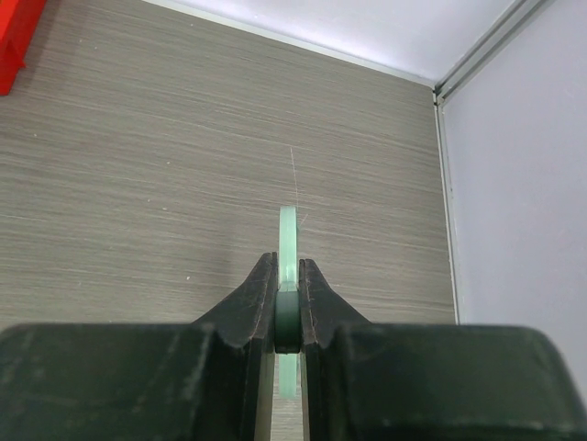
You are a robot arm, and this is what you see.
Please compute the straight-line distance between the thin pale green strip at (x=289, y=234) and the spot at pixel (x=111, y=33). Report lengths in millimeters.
approx 532 millimeters

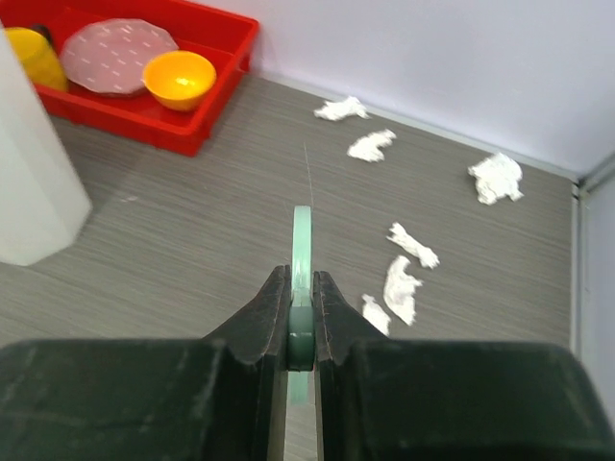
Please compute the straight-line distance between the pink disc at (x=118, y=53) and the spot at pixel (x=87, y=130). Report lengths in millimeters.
approx 177 millimeters

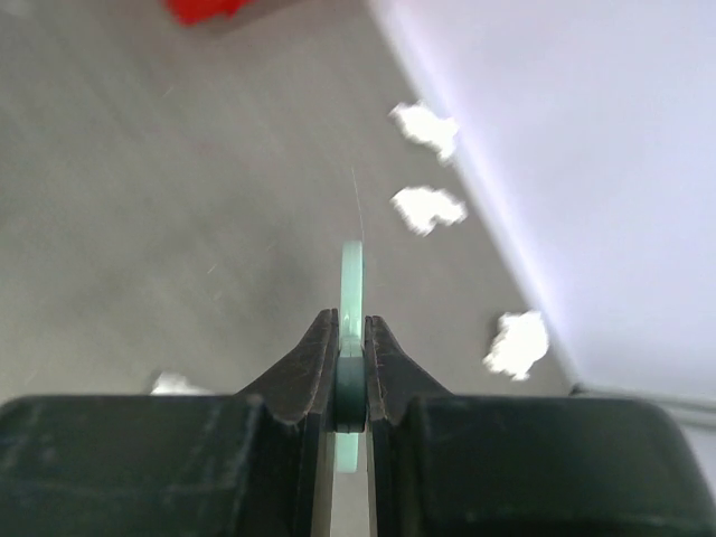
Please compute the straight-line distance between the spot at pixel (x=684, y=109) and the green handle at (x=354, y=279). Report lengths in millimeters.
approx 419 millimeters

